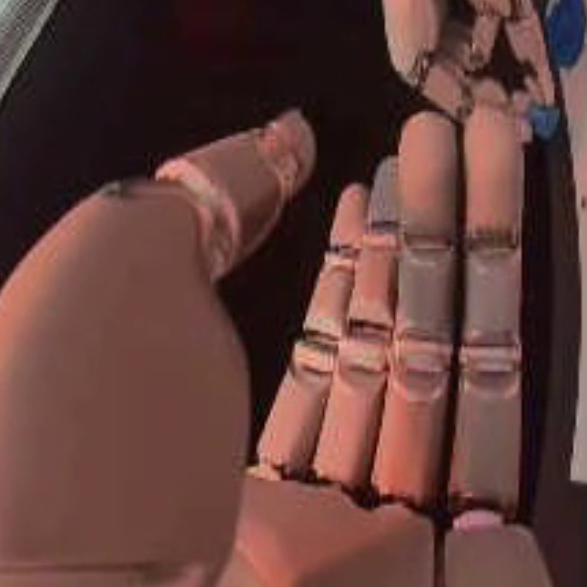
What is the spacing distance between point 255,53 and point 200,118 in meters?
0.19

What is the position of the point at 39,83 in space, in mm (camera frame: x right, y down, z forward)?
(-798, -536, 922)

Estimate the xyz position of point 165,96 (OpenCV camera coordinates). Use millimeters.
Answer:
(-305, -384, 813)

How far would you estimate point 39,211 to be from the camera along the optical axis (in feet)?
2.51

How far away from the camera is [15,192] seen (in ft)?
2.61

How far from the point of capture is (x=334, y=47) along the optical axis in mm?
775

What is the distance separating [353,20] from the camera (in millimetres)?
790

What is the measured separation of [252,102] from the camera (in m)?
0.76

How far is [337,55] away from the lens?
0.77 meters

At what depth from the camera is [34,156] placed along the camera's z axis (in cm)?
82.4

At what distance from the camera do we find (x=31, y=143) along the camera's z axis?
33.16 inches

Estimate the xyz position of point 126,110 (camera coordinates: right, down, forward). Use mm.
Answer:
(-410, -368, 819)

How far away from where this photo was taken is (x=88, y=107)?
84.6 cm
